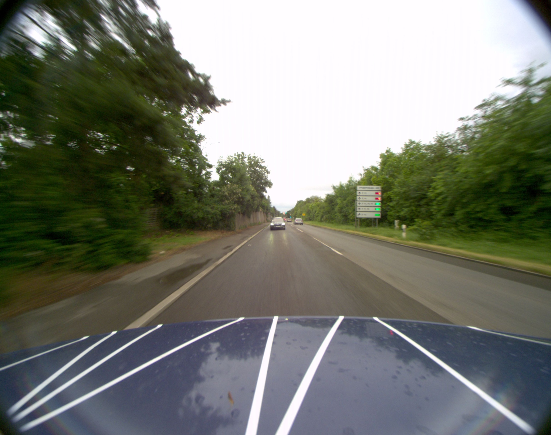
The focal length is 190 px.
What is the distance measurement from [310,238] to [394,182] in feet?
39.0

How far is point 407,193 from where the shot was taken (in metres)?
18.8

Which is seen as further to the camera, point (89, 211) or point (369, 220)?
point (369, 220)

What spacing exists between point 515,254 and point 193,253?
12.8 metres

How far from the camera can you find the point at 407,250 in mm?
9860

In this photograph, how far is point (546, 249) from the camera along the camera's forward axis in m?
7.60

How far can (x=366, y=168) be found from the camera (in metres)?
27.4

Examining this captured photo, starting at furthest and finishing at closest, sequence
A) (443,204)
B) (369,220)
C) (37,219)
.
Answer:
(369,220), (443,204), (37,219)

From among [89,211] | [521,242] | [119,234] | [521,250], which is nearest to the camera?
[89,211]

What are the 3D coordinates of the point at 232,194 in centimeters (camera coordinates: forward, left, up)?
(1682, 381, 220)

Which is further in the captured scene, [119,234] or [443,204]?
[443,204]

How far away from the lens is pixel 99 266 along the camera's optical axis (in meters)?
4.40

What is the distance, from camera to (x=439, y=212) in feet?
46.1

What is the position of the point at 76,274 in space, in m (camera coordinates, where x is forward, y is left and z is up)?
(4.27, 4.41, -1.20)

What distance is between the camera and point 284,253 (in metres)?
8.51

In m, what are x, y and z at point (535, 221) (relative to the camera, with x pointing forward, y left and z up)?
(8.86, -11.84, -0.09)

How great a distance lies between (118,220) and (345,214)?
94.1ft

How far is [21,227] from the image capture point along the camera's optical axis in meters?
3.60

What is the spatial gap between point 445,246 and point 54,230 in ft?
49.2

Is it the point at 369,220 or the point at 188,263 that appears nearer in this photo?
the point at 188,263

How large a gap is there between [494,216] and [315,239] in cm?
928

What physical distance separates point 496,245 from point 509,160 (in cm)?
527

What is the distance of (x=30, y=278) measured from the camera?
3.56m
